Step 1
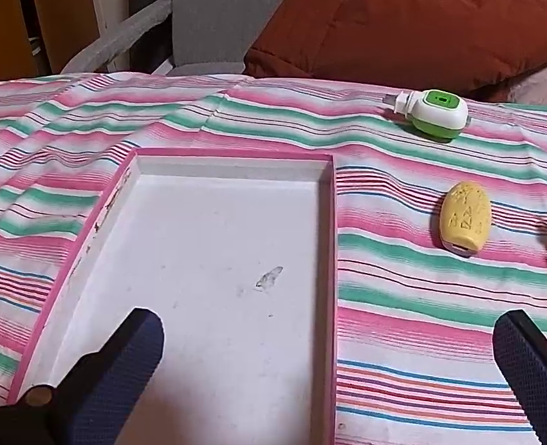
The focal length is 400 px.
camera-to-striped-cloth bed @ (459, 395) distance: 8 inches
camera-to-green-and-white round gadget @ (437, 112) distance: 14 inches
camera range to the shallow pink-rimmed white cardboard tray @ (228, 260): 11 inches
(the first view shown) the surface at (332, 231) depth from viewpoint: 11 inches
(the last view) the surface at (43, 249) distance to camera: 12 inches
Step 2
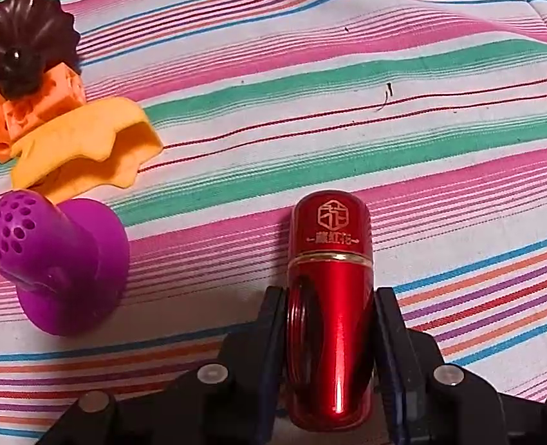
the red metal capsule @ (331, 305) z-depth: 4 inches
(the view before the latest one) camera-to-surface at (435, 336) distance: 9 inches
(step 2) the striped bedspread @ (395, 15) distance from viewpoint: 7 inches
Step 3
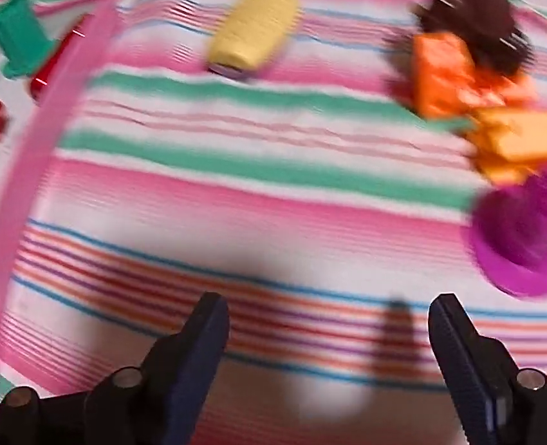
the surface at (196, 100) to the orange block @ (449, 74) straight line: 5 inches
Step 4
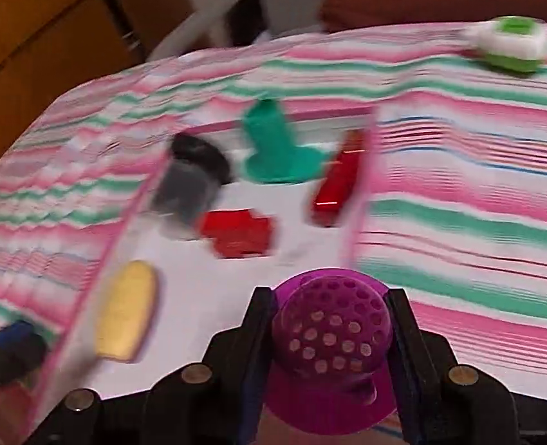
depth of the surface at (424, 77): 12 inches
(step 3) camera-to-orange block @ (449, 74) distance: 6 inches
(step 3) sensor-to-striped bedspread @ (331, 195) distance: 7 inches
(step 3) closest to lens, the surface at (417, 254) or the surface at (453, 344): the surface at (453, 344)
